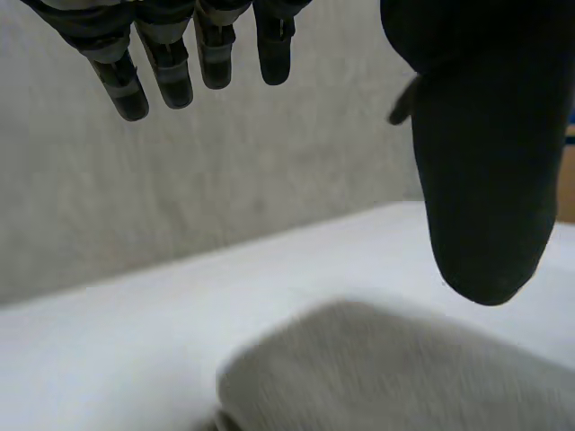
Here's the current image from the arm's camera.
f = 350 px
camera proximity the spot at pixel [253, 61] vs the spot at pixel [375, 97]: spot at pixel [253, 61]
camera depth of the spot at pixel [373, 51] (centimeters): 86
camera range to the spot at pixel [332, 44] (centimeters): 80
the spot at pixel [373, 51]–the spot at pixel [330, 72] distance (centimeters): 14
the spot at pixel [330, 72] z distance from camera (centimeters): 81
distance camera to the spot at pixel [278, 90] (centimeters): 76
